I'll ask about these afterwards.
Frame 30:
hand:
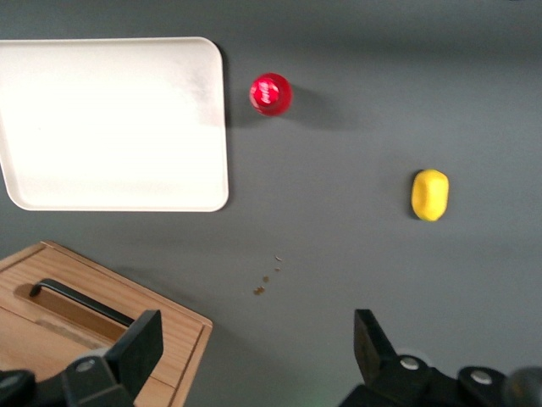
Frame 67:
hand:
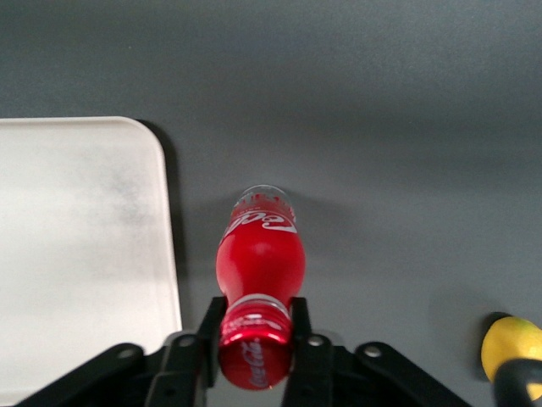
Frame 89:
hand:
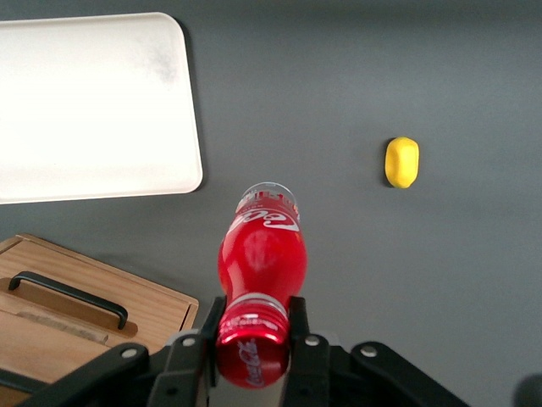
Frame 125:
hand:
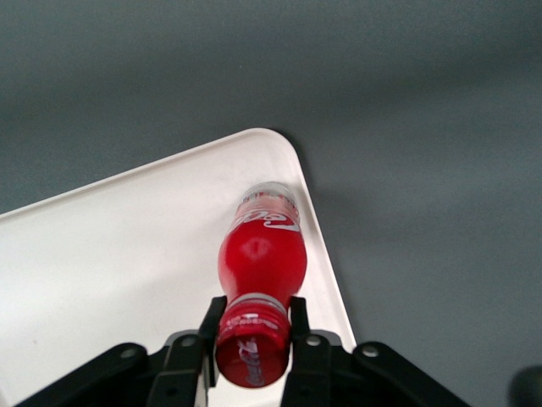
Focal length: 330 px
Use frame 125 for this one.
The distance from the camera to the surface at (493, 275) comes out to 29 centimeters.
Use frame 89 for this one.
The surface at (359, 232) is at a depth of 58 centimeters.
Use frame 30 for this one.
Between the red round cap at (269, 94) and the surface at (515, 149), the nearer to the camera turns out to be the red round cap at (269, 94).
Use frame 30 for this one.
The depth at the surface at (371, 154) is 51 centimeters.
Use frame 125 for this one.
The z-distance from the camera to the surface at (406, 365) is 9 centimeters.
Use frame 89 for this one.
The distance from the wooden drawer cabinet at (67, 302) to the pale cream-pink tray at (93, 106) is 29 centimeters.
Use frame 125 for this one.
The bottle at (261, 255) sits 16 centimeters from the camera.
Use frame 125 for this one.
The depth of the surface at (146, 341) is 31 centimeters.
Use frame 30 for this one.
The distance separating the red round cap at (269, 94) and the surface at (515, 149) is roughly 40 centimeters.
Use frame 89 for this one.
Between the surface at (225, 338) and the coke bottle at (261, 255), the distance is 5 centimeters.
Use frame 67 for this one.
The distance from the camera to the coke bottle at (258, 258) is 16 centimeters.
